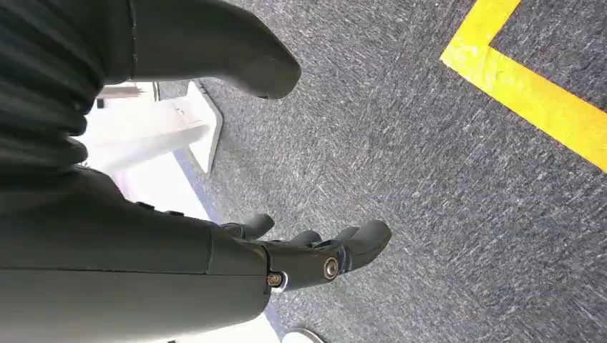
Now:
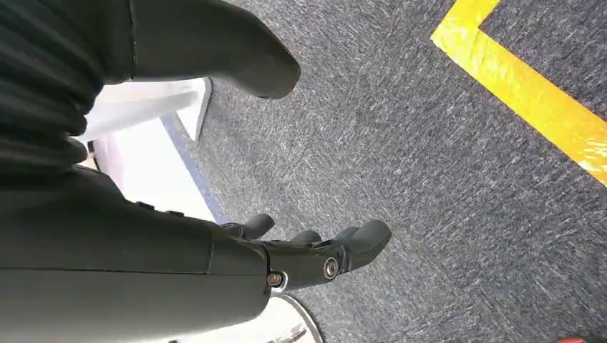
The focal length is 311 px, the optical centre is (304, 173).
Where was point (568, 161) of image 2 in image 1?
[602, 174]
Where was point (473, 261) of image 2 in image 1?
[506, 286]
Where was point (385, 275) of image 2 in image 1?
[410, 304]
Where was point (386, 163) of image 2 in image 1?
[403, 186]
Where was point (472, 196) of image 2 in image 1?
[499, 216]
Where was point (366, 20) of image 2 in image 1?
[373, 45]
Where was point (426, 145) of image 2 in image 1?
[444, 165]
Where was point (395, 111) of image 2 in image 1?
[409, 132]
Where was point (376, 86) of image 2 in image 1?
[388, 109]
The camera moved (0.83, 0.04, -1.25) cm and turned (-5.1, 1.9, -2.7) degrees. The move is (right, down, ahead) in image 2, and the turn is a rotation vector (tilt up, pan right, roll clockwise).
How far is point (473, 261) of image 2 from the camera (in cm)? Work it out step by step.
In image 1: (506, 286)
Lens distortion: small
Without the rotation = (506, 286) rotated by (5.1, -1.9, 2.7) degrees = (482, 262)
Disparity in x = 482 - 473 = 9 px, too small to triangulate
Estimated depth ≈ 56.1 cm
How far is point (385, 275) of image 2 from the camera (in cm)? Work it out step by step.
In image 1: (410, 304)
Lens distortion: small
Without the rotation = (410, 304) rotated by (5.1, -1.9, 2.7) degrees = (390, 276)
Disparity in x = 390 - 385 = 5 px, too small to triangulate
Estimated depth ≈ 72.4 cm
